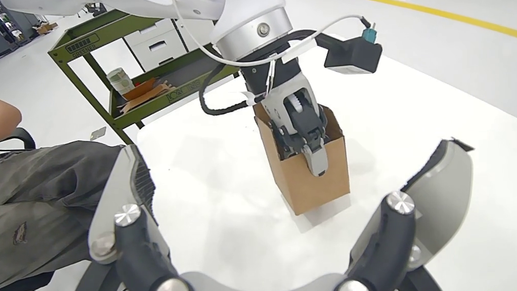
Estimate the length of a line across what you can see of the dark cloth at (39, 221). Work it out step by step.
True span ≈ 29.8 cm
Edges: (27, 151), (48, 271)
Span in the image = √((48 − 27)² + (271 − 151)²) = 122 px
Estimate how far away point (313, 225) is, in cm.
33.1
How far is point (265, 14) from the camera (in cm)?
20.8
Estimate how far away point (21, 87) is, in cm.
298.9
